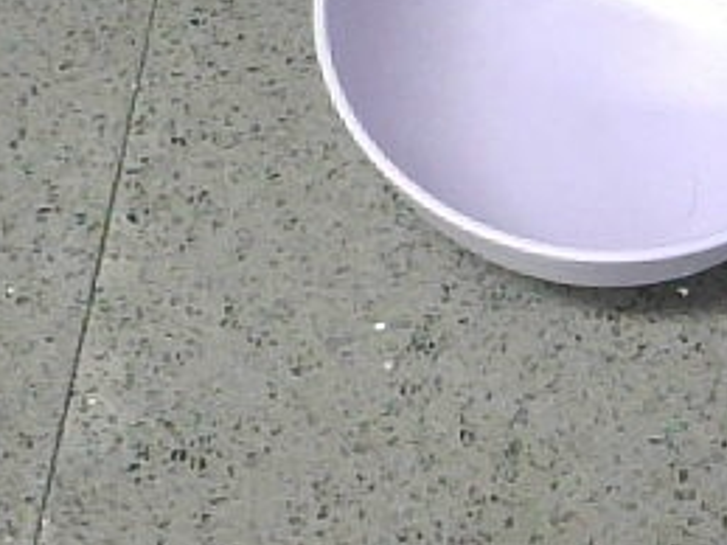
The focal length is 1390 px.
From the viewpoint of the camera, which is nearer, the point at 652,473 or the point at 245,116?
the point at 652,473

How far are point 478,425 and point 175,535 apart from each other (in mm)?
75

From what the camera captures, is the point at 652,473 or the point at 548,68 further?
the point at 548,68

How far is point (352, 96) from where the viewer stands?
0.32 meters

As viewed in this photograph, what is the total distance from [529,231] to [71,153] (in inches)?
4.91

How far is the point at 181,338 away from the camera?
1.161 feet

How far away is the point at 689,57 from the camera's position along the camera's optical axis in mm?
355

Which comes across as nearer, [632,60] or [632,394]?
[632,394]

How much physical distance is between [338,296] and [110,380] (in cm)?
5.8

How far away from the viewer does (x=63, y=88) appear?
0.39m

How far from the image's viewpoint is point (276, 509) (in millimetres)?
331

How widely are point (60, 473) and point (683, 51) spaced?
7.32 inches

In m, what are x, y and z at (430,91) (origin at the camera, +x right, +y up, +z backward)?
(0.017, 0.045, -0.349)

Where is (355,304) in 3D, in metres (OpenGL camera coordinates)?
(-0.002, -0.008, -0.351)

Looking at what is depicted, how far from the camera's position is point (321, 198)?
0.36 m

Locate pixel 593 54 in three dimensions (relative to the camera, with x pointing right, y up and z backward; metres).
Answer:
(0.060, 0.057, -0.361)

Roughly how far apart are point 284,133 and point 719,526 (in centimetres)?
15.2

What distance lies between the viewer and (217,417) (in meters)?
0.34

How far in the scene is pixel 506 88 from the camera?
0.36m

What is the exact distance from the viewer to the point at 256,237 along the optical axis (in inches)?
14.30
